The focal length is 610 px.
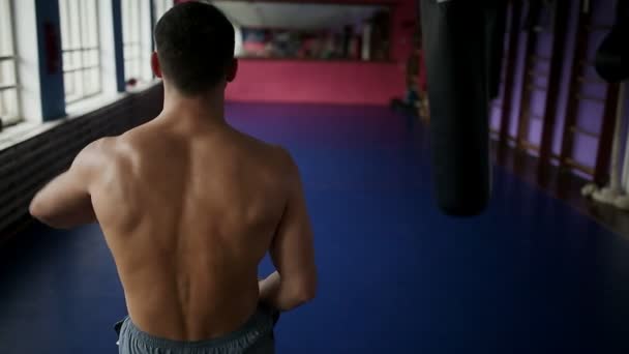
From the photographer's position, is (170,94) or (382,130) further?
(382,130)

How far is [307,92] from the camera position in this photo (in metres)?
11.5

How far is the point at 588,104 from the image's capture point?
5.74 meters

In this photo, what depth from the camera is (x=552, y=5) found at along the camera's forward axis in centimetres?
617

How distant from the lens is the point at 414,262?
3559 mm

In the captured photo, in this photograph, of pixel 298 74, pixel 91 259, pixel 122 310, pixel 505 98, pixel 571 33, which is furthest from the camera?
pixel 298 74

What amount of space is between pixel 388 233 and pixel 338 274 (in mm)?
814

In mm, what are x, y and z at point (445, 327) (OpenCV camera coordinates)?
(603, 693, 2801)

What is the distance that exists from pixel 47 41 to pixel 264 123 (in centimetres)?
425

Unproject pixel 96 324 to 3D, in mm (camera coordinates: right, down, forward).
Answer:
(-977, 661, 2729)

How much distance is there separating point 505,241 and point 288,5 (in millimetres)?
9217

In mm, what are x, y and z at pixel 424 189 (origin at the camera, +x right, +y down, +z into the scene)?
(957, 112, 5285)

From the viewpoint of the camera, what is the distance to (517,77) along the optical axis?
7293 millimetres

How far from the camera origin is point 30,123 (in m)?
4.42

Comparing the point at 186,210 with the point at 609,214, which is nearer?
the point at 186,210

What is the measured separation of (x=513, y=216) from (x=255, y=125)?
4.55m

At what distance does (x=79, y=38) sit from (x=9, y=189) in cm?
283

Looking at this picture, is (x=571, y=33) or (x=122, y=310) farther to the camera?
(x=571, y=33)

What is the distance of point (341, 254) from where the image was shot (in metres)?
3.68

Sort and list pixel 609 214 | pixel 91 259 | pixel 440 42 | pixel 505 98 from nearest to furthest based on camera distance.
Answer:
pixel 440 42
pixel 91 259
pixel 609 214
pixel 505 98

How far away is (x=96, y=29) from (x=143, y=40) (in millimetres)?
2534

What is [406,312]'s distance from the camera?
294 cm

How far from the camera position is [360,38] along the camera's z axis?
1380 centimetres
